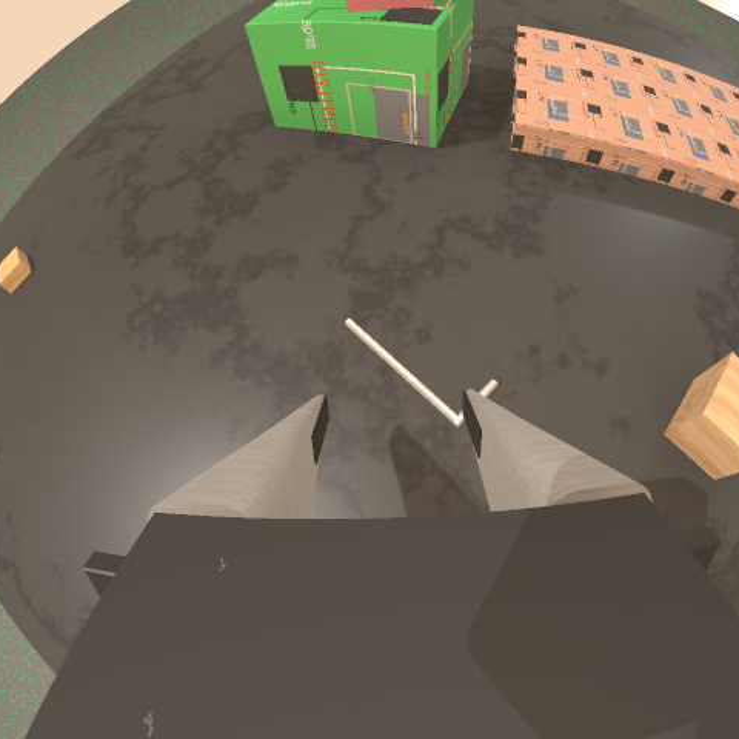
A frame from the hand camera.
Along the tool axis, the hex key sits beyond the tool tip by forty-six millimetres.
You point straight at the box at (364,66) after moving fifteen millimetres to the left and one hundred forty-nine millimetres up.
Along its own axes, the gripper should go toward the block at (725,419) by one hundred thirty-two millimetres to the right and eight millimetres down.
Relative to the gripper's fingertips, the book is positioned one hundred seventy-three millimetres to the right, one hundred thirty-six millimetres up and one hundred thirty-six millimetres forward.
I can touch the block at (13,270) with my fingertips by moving two hundred seventy-four millimetres to the left, fifty-two millimetres up and one hundred ten millimetres forward.
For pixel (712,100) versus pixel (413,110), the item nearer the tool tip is pixel (413,110).
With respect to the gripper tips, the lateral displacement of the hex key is eight millimetres to the right.
